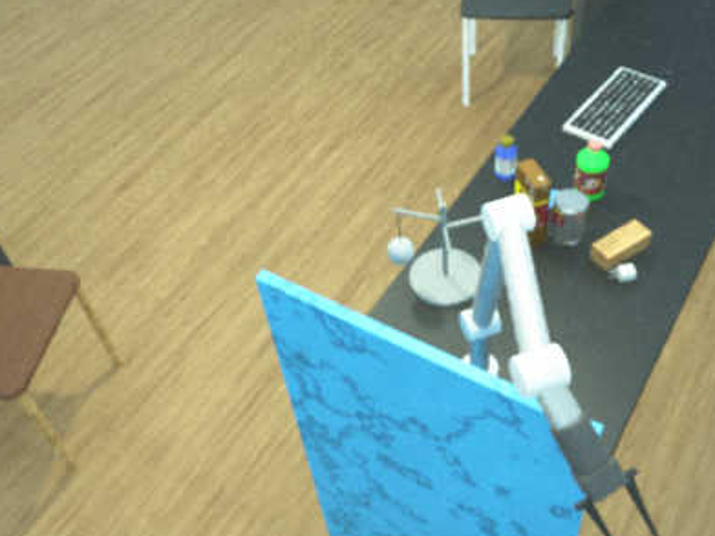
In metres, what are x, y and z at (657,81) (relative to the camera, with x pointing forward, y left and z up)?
(2.145, -0.788, 0.490)

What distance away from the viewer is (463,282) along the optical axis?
5.806ft

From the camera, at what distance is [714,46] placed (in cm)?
224.8

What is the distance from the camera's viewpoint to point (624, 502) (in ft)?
7.676

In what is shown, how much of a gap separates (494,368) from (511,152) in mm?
574

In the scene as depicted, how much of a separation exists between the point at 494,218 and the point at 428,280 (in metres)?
0.644

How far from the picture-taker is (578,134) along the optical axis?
2.052m

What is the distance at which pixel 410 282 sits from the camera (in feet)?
5.861

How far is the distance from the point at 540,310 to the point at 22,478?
2.043m

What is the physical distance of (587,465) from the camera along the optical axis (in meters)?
1.032

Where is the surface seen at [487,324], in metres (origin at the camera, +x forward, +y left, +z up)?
(1.463, -0.229, -0.100)

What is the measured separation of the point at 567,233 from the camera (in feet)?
5.878

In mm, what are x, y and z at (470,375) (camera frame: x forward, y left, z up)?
(1184, -161, -153)

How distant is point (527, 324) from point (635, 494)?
252 mm

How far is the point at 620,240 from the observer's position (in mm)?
1769

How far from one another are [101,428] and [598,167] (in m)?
1.744

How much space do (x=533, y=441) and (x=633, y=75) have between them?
131.9 centimetres

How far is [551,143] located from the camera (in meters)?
2.051
